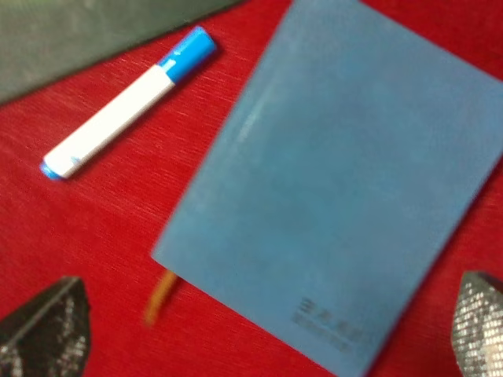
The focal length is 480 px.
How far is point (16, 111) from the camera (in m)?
0.337
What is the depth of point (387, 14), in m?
0.318
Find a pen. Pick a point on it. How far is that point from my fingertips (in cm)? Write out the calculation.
Where the fingertips would meet: at (263, 307), depth ≈ 12.0 cm
Pen: at (126, 106), depth ≈ 31.7 cm
Forward = object depth - fingertip depth = 31.7 - 12.0 = 19.7 cm
Right of the fingertips ≈ -8.6 cm
Down from the fingertips ≈ -8.4 cm
Straight-line distance = sqrt(forward^2 + right^2 + down^2) = sqrt(19.7^2 + (-8.6)^2 + (-8.4)^2) = 23.1 cm
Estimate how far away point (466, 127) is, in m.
0.300
